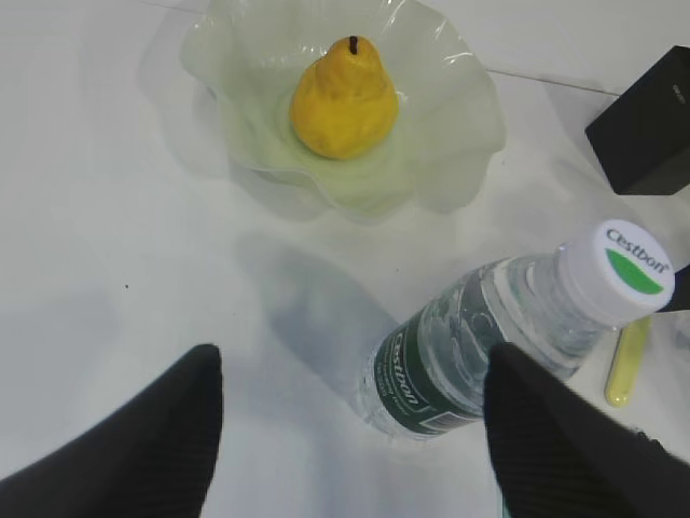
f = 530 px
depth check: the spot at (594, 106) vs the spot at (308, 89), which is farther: spot at (594, 106)
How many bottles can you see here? There is one bottle.
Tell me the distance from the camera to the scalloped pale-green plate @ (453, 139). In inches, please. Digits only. 15.7
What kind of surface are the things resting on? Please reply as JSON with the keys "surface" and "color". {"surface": "smooth, flat surface", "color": "white"}
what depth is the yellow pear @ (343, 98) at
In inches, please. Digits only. 12.9
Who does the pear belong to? I can't tell from the photo who owns the pear.
